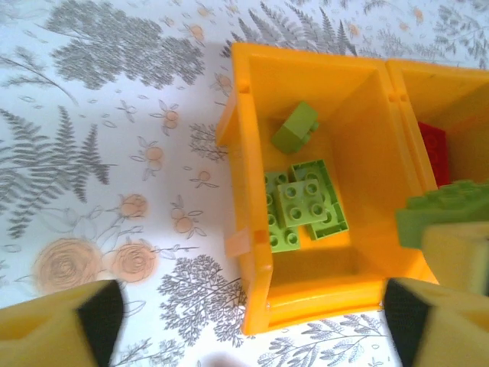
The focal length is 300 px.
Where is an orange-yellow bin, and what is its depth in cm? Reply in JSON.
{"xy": [337, 273], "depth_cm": 24.3}
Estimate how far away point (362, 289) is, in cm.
19.9
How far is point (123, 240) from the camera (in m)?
0.210
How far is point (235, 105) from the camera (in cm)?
18.3
